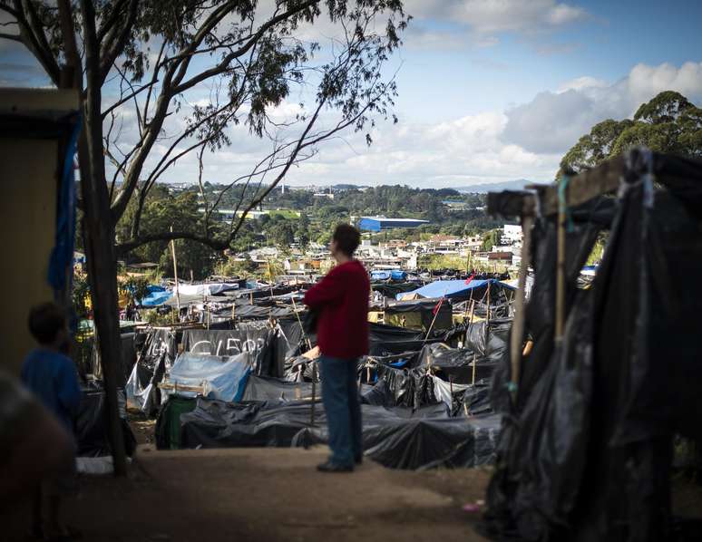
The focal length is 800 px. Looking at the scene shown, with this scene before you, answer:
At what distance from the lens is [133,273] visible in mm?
58625

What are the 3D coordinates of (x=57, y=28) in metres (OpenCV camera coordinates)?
(-6.26, -5.17, 16.98)

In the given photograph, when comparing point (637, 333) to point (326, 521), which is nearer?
point (637, 333)

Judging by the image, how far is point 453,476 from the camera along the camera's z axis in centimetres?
641

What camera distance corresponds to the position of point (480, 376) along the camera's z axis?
1977 cm

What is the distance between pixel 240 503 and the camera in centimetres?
548

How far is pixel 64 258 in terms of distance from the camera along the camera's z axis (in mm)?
5707

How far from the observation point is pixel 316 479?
5984 mm

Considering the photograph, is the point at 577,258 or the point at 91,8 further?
the point at 91,8

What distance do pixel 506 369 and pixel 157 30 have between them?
1443 cm

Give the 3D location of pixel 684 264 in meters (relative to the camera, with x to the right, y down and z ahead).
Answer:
(1.81, -0.04, 4.32)

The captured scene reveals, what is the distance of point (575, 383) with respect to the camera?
14.6 ft

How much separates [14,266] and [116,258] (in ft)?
35.2

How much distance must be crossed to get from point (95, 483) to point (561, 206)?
4.20 metres

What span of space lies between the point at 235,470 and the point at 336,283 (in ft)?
5.80

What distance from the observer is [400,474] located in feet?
20.6

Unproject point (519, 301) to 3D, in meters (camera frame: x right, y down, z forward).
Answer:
(1.19, 0.21, 5.61)

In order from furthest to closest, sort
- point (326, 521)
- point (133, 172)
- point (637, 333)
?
point (133, 172)
point (326, 521)
point (637, 333)

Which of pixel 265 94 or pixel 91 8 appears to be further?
pixel 265 94

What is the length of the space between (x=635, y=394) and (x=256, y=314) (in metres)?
27.8

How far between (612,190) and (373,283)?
159 ft

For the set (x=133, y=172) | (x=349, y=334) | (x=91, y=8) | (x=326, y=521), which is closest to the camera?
(x=326, y=521)

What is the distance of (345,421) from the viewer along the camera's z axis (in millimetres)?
6113
